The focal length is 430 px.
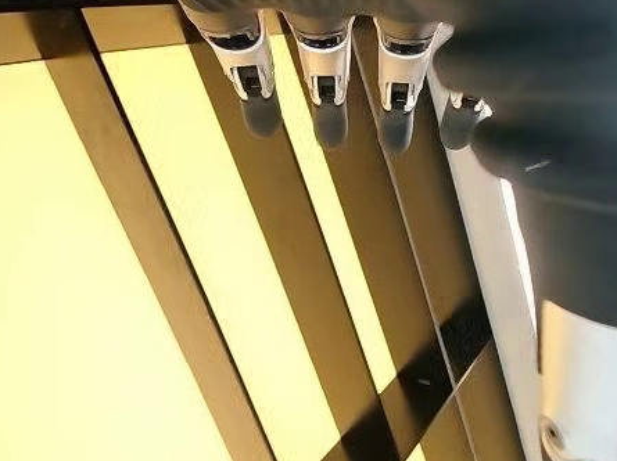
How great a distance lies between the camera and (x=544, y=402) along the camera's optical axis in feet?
0.33

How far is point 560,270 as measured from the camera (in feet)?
0.24

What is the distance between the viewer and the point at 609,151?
2.22 inches

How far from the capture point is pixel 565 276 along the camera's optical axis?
0.244 ft

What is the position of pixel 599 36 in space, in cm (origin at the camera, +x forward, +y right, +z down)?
(4.9, 3.5, -2.3)

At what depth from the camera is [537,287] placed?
82mm

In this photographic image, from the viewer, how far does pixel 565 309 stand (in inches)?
3.14

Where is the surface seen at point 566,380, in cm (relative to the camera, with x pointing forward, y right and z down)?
(9.0, 5.6, 3.3)

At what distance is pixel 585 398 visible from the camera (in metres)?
0.09

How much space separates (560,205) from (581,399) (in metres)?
0.05

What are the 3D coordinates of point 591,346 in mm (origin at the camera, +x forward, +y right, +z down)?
(81, 56, 23)

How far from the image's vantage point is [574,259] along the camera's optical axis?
0.07 metres

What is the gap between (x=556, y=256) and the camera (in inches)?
2.87
